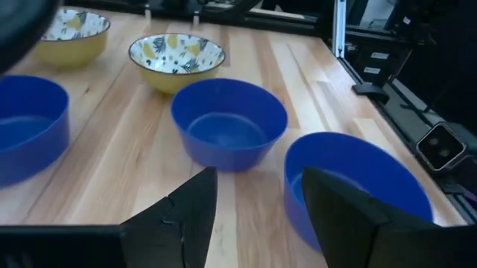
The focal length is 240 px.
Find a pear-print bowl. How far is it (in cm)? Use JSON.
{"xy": [70, 47], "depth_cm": 30.6}
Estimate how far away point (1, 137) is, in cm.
23.9
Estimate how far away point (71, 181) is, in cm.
21.6
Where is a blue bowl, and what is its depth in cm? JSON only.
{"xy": [229, 115], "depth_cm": 31.1}
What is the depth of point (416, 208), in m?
0.201
